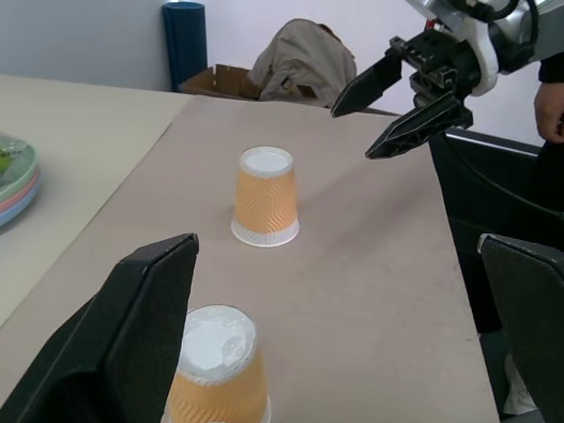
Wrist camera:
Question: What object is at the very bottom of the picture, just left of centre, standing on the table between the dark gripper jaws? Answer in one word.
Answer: Cup

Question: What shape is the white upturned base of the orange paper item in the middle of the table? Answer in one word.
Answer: Round

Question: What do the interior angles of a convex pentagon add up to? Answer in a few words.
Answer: 540 degrees

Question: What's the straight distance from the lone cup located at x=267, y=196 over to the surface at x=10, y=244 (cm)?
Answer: The real-world distance between the lone cup located at x=267, y=196 and the surface at x=10, y=244 is approximately 26.0 cm.

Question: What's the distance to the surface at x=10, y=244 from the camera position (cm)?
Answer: Judging by eye, the surface at x=10, y=244 is 42.6 cm from the camera.

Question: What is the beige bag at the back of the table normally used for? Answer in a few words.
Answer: Carrying belongings

